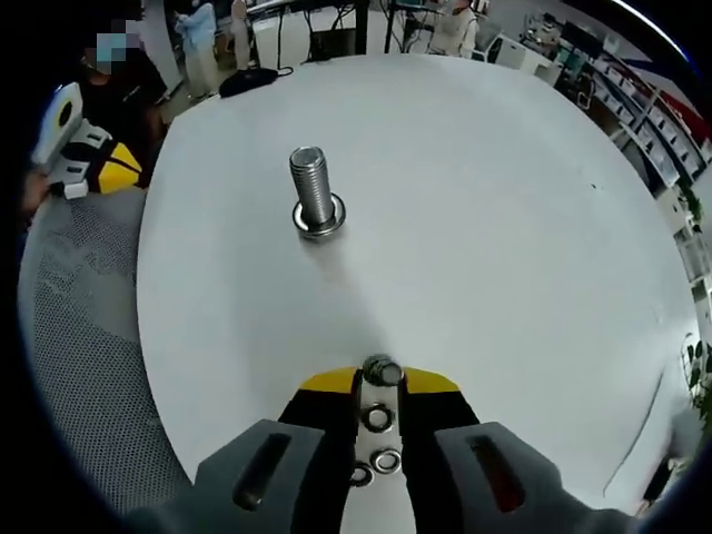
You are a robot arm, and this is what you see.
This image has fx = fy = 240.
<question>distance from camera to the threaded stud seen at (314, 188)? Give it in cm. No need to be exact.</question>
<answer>~12 centimeters.</answer>
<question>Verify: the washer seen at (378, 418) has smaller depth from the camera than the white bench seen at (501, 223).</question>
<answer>Yes.</answer>
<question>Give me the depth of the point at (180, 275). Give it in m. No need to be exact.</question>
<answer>~0.15 meters.</answer>
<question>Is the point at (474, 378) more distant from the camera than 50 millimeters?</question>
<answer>Yes.</answer>
